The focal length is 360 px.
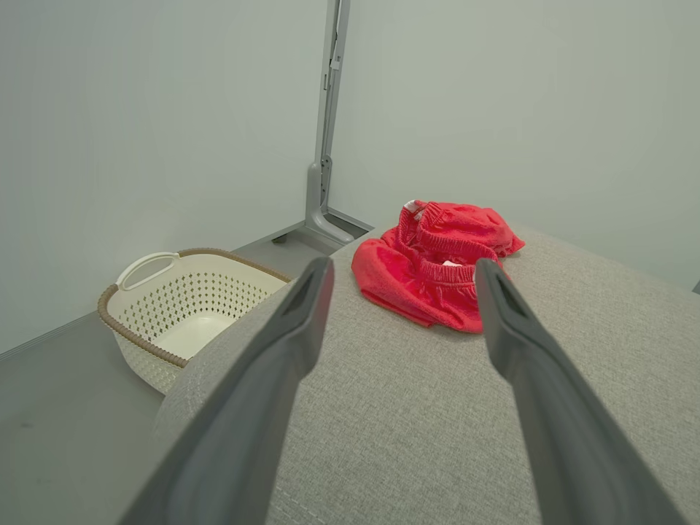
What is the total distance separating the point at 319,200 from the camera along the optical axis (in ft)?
3.348

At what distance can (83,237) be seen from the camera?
1.956 feet

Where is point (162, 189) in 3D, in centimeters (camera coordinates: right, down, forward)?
(-33.0, -13.0, 66.8)

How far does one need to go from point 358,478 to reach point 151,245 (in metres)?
0.629

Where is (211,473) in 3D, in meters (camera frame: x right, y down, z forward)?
(-0.022, 0.033, 0.059)

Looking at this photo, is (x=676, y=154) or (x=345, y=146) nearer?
(x=676, y=154)

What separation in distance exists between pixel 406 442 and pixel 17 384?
0.661 m

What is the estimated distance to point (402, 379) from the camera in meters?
0.261

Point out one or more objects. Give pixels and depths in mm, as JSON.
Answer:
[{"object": "garment", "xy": [429, 270], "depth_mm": 304}, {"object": "basket", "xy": [182, 307], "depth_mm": 742}]

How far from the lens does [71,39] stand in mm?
474

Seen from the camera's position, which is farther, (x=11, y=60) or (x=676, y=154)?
(x=676, y=154)

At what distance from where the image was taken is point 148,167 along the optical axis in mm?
631

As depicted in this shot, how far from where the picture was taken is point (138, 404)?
23.29 inches

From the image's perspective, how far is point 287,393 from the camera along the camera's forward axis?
0.077 metres

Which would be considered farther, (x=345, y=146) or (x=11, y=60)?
(x=345, y=146)

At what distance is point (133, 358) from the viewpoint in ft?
1.854

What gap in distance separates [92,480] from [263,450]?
0.588 meters
